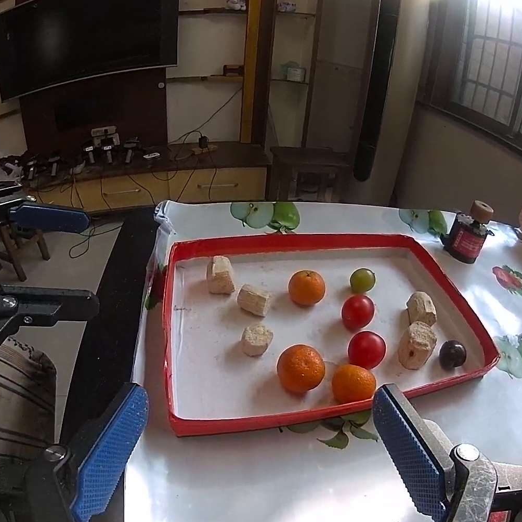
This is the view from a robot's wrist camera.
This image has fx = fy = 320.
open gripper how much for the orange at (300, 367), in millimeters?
35 mm wide.

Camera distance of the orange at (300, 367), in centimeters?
Around 22.5 cm.

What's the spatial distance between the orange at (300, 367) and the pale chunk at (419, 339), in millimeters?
Roughly 114 mm.

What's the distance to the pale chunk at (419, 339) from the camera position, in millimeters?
It's about 252 mm away.

